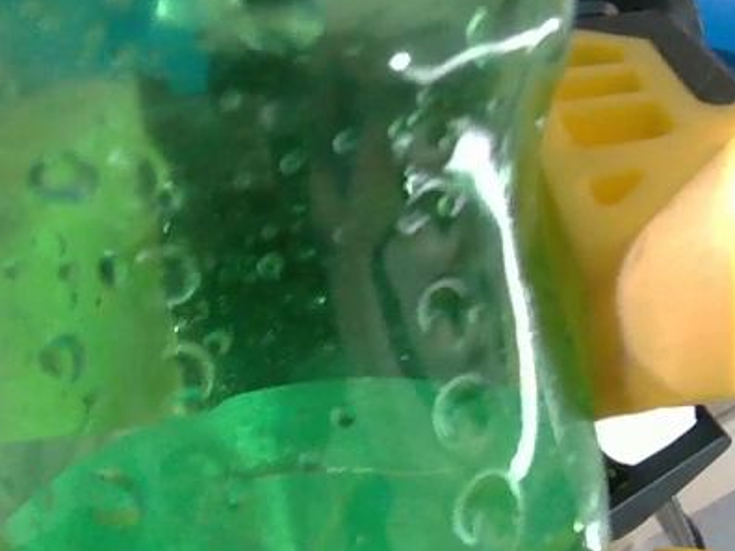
From the viewpoint of this photo, the spot at (600, 34) is 111 millimetres away.
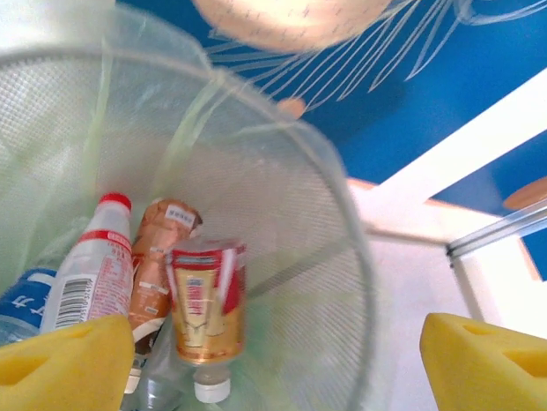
From the viewpoint of this photo, the spot at (228, 332) is 263 millimetres away.
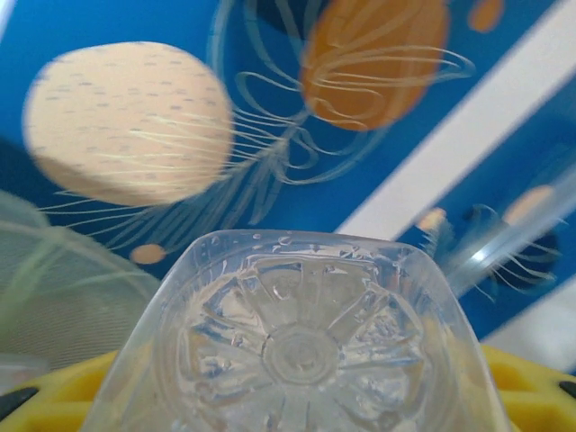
From the viewpoint of this photo, the spot at (9, 141) is 282 millimetres away.
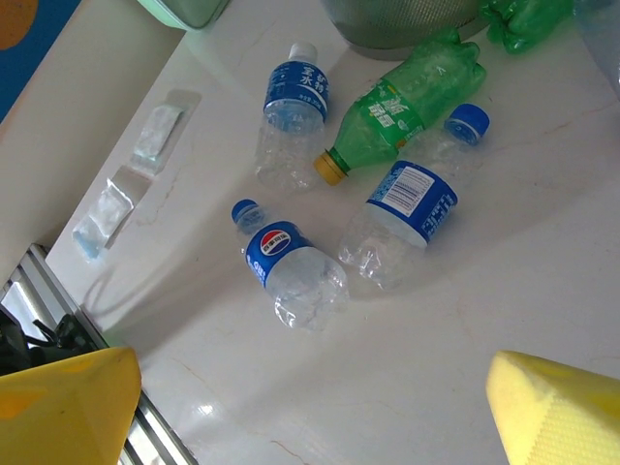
From the viewpoint of this photo, the spot at (141, 262) is 482 millimetres away.
